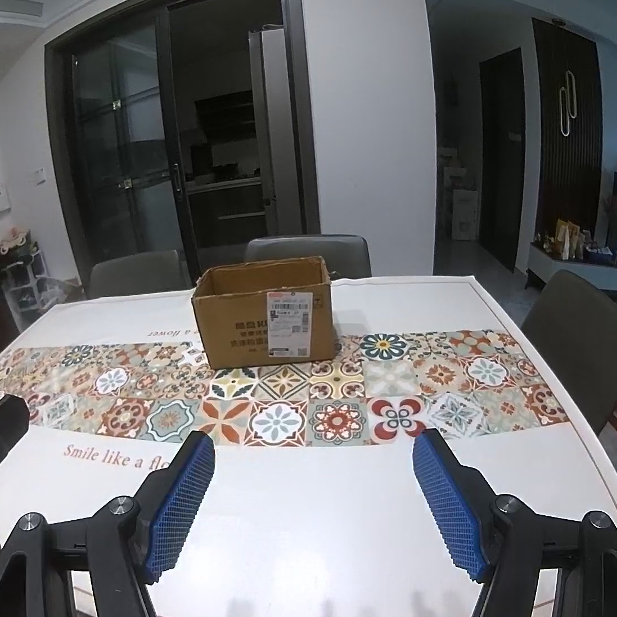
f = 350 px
Next: the open brown cardboard box near (267, 315) or the table near (308, 517), which is closer to the camera?
The table is nearer the lens.

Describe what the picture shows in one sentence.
An open brown cardboard box sits on a table with a white cover and a band of colorful patterned tiles, with chairs around it and gripper fingers with blue pads in the foreground.

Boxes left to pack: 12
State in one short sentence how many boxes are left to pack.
There are 12 boxes left to pack.

How broad is the open brown cardboard box near (267, 315)? No need to be exact.
Best guess: 23 centimeters.

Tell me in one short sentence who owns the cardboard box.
I can't tell from the photo who owns the box.

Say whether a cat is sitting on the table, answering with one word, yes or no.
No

